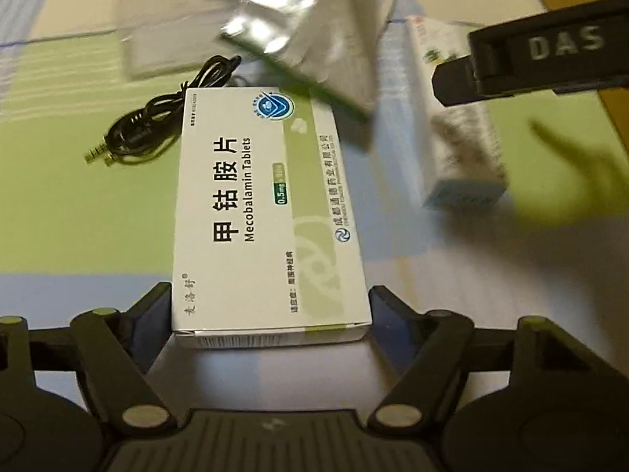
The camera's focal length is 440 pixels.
How wide must the gripper open to fit around the small green-white box seen at column 269, row 269?

About 6.9 centimetres.

What's the camera depth reading for the small green-white box seen at column 269, row 269?

Looks like 15.5 centimetres.

